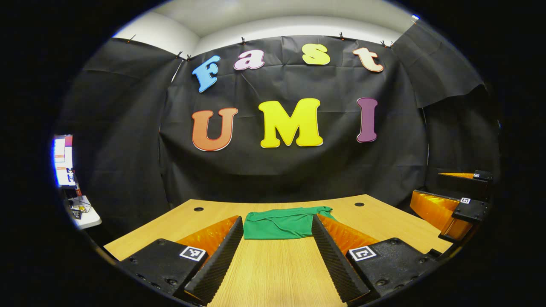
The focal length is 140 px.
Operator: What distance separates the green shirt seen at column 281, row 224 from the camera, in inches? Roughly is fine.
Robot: 18 in
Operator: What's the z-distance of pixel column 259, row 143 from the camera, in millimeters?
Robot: 756 mm
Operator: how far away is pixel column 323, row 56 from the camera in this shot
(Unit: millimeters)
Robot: 639 mm
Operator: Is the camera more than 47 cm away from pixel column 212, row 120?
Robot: yes
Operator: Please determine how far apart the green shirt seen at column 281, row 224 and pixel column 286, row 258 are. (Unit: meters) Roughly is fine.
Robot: 0.19 m
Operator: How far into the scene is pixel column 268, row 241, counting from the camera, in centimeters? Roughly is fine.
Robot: 35 cm
